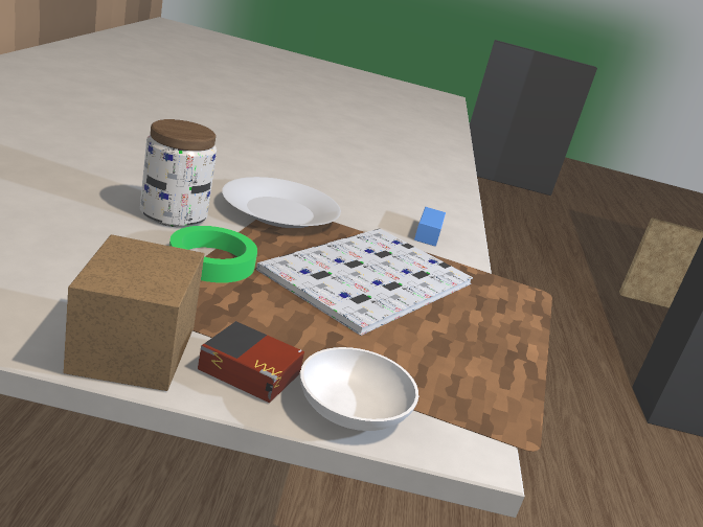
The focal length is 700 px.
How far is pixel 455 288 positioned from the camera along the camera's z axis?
936 mm

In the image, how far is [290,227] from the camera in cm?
100.0

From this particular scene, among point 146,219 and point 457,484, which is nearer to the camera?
point 457,484

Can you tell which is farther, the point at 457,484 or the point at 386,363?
the point at 386,363

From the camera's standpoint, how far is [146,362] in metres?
0.61

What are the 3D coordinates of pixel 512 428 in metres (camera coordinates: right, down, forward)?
(0.159, 0.163, 0.686)

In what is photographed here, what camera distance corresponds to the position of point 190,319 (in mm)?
687

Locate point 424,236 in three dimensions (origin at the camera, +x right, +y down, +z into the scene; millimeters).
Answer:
(111, -41, 1061)

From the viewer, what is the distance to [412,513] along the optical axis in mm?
1612

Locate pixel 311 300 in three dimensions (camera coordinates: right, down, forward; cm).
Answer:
(-4.7, 4.3, 82.3)

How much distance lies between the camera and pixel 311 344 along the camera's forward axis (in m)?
0.74

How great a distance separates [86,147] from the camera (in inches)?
43.66

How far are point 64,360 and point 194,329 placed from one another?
5.49 inches

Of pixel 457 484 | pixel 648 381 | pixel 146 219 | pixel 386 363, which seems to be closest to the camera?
pixel 457 484

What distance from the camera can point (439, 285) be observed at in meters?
0.92

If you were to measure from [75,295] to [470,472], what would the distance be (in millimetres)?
368

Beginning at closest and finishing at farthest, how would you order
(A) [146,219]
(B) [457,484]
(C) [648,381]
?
(B) [457,484], (A) [146,219], (C) [648,381]

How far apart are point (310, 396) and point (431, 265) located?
400 mm

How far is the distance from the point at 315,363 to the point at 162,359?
14.3 centimetres

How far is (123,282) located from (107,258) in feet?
0.14

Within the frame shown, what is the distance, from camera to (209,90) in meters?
1.59

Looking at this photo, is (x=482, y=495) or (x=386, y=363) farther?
(x=386, y=363)

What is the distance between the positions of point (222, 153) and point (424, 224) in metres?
0.40
